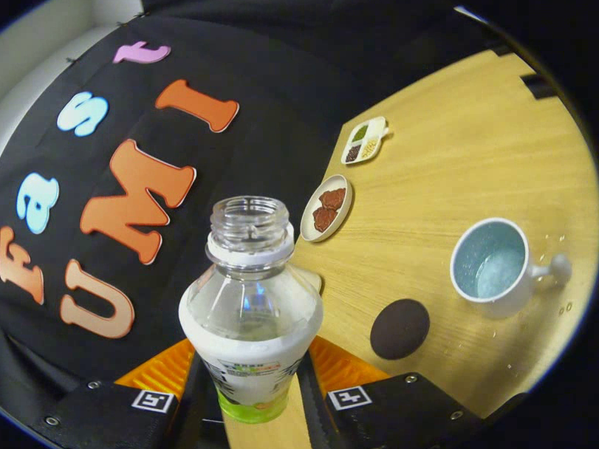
<question>The light wooden table @ (438, 179) further away than the dark brown round coaster @ (399, 328)?
a: No
b: Yes</question>
<answer>b</answer>
<question>What's the additional depth of pixel (176, 300) compared with pixel (214, 317)?
a: 52cm
b: 73cm
c: 145cm
d: 103cm</question>
<answer>a</answer>
<question>Judge whether pixel (401, 209) lies more than 100cm away from the camera.
a: Yes
b: No</question>
<answer>b</answer>
